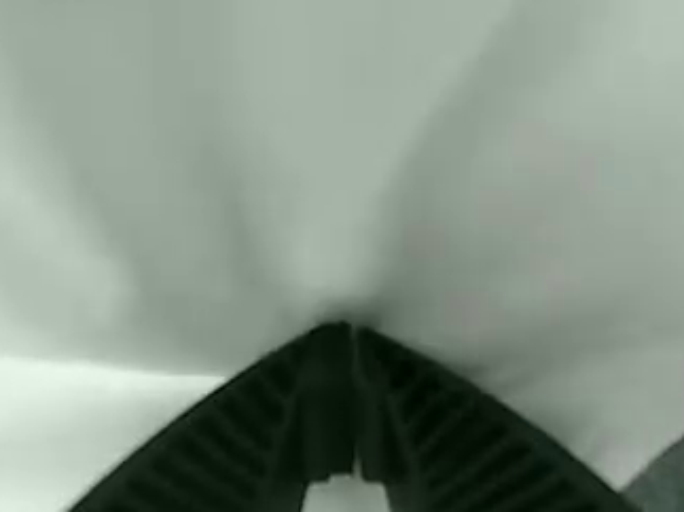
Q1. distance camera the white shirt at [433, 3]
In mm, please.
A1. 129 mm.

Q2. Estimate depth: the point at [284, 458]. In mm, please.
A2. About 132 mm from the camera.

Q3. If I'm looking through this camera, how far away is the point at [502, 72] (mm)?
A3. It's roughly 133 mm from the lens.

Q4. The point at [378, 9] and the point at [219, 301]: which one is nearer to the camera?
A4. The point at [378, 9] is nearer.

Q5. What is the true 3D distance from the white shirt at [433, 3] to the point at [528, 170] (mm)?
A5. I get 29 mm.

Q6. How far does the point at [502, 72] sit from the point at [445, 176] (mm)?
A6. I'd say 18 mm.

